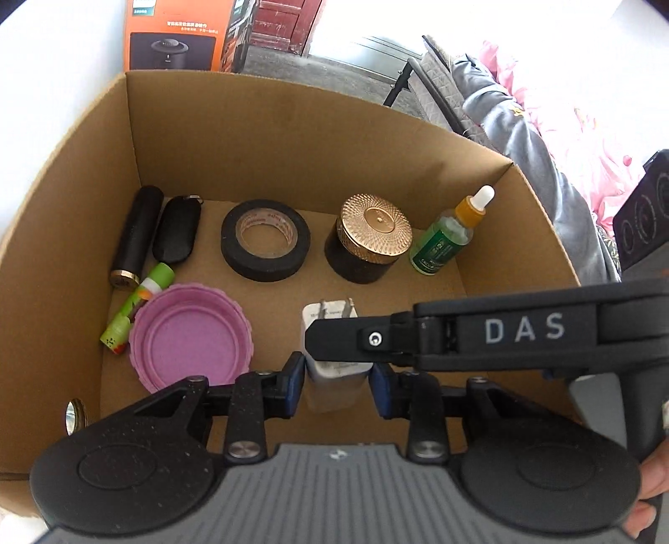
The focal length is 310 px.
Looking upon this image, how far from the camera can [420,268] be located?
0.894 ft

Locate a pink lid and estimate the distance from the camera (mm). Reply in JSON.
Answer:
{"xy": [191, 335], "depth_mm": 172}

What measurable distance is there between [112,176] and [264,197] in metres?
0.125

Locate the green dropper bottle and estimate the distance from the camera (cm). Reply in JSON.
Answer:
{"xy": [445, 238], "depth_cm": 24.0}

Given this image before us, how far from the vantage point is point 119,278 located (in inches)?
6.40

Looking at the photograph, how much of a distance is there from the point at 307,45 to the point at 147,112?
1797 millimetres

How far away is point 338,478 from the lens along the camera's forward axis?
52 mm

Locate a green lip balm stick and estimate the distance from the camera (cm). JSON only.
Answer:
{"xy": [134, 310], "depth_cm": 15.9}

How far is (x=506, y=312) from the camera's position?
7.0 centimetres

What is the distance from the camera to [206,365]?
0.169 m

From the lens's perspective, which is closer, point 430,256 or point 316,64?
point 430,256

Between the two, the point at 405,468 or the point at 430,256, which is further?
the point at 430,256

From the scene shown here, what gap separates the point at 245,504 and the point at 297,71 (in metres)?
1.765

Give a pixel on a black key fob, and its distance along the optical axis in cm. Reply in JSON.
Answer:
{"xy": [178, 229], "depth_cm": 19.9}

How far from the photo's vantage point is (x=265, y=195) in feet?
0.789

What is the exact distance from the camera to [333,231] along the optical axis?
233 millimetres

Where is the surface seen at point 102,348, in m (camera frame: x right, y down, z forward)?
(-0.145, 0.038, 0.150)

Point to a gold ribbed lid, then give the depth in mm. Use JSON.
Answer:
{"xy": [369, 238], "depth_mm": 215}

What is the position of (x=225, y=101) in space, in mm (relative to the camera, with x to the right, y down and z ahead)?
(-70, -117, 163)

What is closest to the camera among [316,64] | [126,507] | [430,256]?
[126,507]

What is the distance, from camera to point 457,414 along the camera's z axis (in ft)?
0.308

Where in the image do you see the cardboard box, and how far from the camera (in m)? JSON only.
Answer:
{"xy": [293, 147], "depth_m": 0.204}

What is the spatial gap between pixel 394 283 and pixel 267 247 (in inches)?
4.27
